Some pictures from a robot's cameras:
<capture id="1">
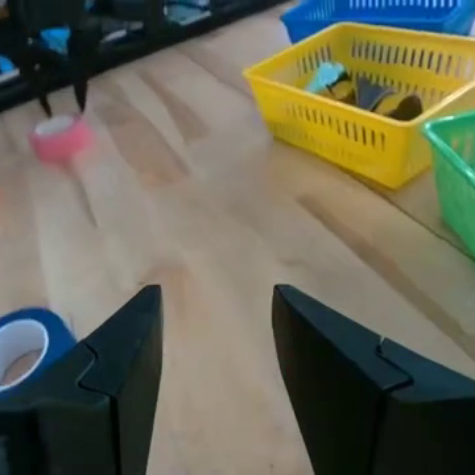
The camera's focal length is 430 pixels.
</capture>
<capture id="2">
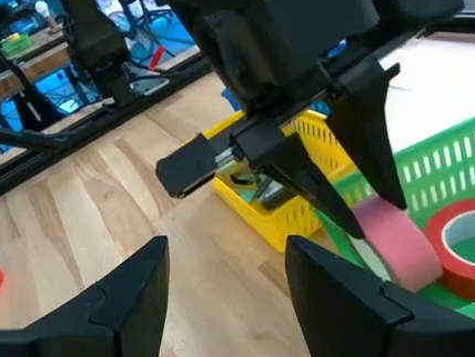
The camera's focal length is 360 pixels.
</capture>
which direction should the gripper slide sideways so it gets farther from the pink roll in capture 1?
right

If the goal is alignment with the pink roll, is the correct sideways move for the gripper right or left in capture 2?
right

